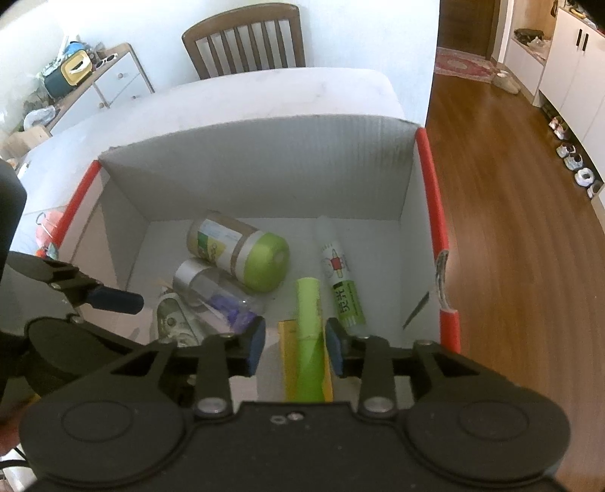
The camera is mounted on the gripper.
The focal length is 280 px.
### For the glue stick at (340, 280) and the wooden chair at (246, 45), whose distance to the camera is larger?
the wooden chair

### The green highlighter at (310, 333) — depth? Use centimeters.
approx. 14 centimeters

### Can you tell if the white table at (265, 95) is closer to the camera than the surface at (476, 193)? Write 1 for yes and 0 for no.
1

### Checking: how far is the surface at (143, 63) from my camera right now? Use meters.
approx. 0.91 meters

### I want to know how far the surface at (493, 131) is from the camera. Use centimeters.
approx. 127 centimeters

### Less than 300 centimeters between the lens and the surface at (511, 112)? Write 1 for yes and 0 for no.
1

